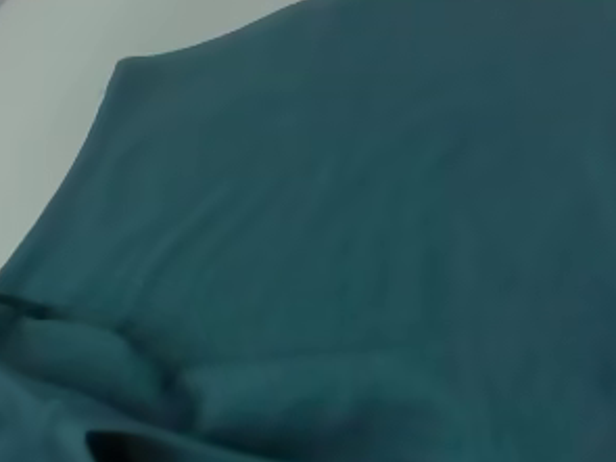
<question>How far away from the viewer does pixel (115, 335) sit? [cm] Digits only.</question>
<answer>55.0</answer>
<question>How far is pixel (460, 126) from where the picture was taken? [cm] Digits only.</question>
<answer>51.4</answer>
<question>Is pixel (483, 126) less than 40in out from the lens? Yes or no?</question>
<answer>yes</answer>
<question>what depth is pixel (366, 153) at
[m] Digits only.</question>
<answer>0.541</answer>
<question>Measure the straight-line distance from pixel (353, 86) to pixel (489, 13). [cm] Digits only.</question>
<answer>6.8</answer>
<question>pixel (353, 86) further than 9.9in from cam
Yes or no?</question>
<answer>yes</answer>
